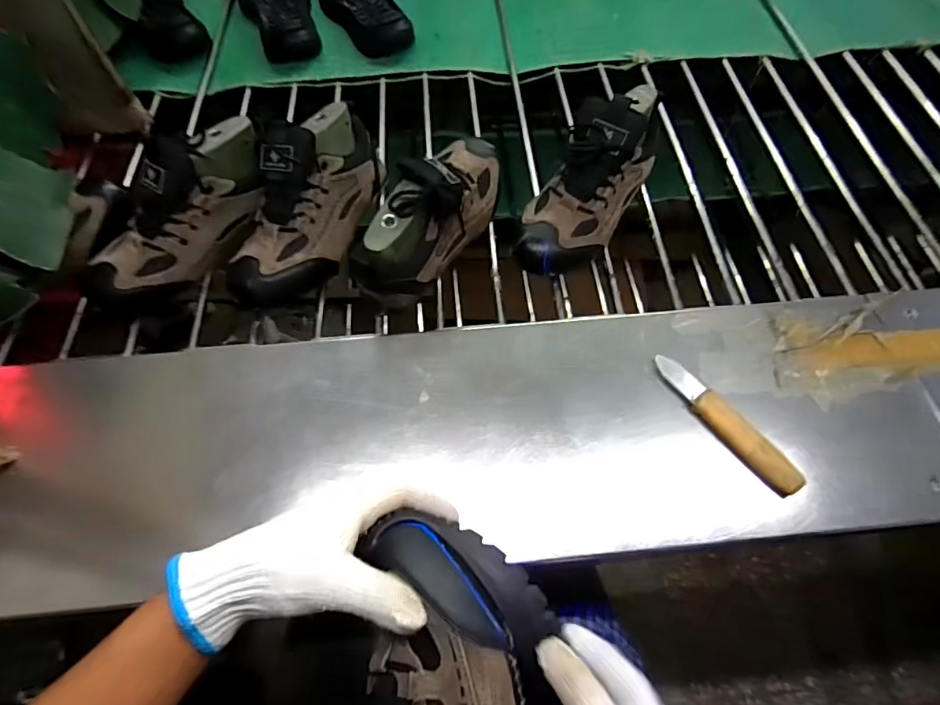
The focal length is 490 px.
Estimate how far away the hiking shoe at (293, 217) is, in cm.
55.6
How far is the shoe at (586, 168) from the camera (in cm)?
56.3
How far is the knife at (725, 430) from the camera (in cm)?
46.0
